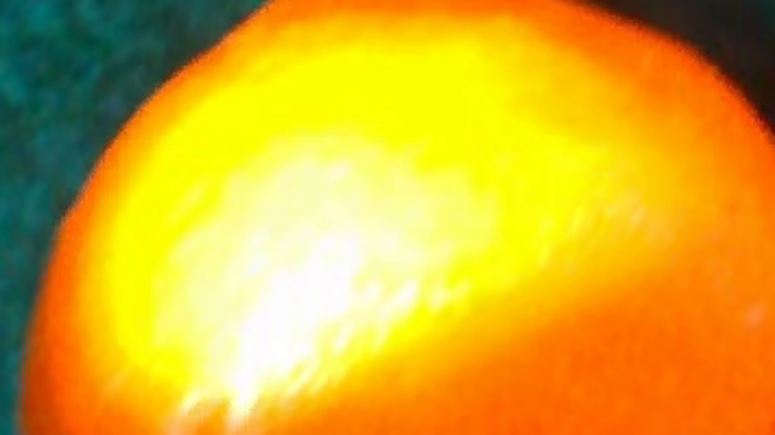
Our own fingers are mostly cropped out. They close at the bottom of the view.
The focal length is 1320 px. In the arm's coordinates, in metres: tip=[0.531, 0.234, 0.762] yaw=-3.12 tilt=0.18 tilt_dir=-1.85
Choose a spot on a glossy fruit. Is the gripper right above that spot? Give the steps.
Glossy fruit: pixel (442, 298)
Going straight down, the gripper lands at: (445, 431)
Error right in the image ≈ -0.002 m
Error up in the image ≈ 0.020 m
Image right, in the arm's axes = (cos(yaw), sin(yaw)) = (cos(-3.12), sin(-3.12)) = (-1.000, -0.022)
Image up, in the arm's axes = (-sin(yaw), cos(yaw)) = (0.022, -1.000)
Move = error right × image right + error up × image up = -0.002 × (-1.000, -0.022) + 0.020 × (0.022, -1.000) = (0.002, -0.020) m
Goal = tip + move = (0.531, 0.234) + (0.002, -0.020) = (0.533, 0.214) m
Distance to move = √(0.002² + (-0.020)²) = 0.02010 m
Lined up (within 0.02 m)? 0.02010 ≥ 0.02, so no
